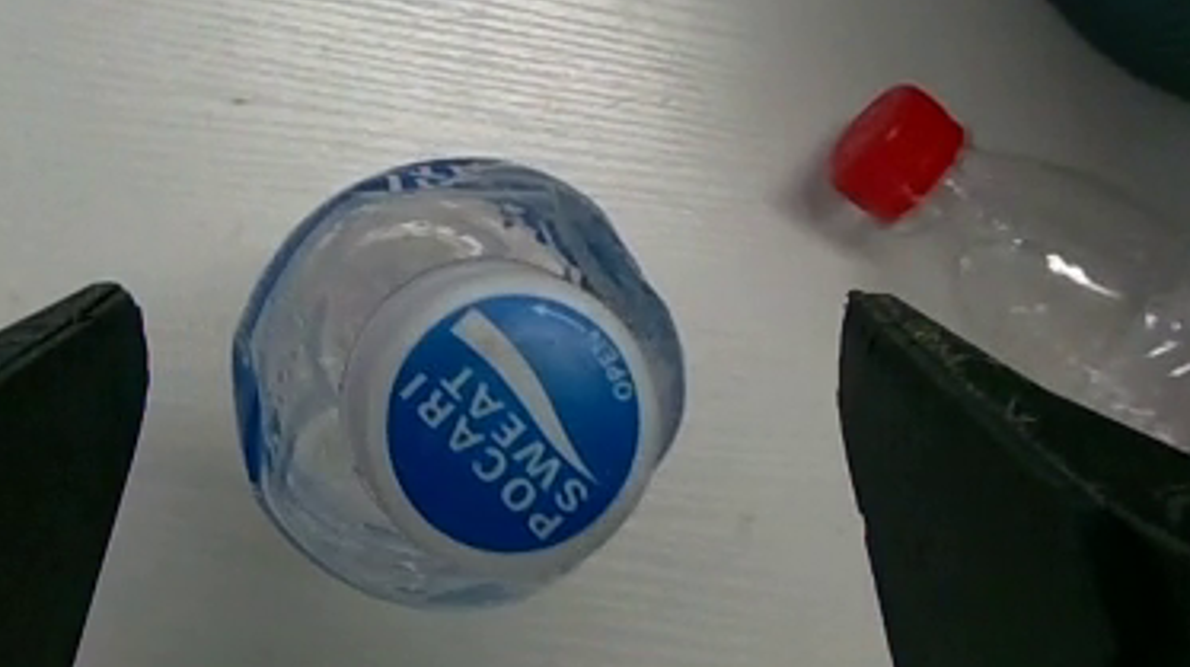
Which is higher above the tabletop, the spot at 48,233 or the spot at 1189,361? The spot at 1189,361
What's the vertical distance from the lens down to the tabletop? 325 millimetres
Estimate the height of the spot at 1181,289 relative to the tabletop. 49 millimetres
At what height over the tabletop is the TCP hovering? 175 millimetres
